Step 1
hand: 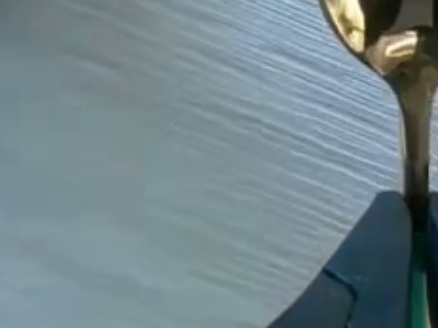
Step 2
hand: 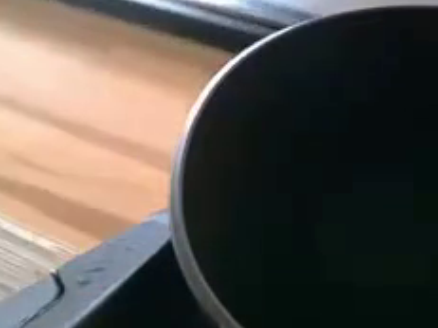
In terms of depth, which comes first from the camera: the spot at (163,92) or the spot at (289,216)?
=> spot at (289,216)
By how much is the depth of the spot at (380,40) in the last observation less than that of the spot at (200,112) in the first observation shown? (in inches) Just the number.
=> 5.9
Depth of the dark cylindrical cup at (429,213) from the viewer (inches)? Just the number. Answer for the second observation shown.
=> 5.0
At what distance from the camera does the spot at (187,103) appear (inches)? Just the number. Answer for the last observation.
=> 13.6
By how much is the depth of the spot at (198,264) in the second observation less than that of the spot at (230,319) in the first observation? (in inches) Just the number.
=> 7.2
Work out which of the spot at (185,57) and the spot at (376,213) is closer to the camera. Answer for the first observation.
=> spot at (376,213)
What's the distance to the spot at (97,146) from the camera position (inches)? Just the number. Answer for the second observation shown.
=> 12.8
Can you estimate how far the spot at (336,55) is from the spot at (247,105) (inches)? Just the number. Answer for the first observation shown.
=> 1.6
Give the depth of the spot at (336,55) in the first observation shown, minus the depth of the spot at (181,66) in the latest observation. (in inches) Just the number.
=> -4.9
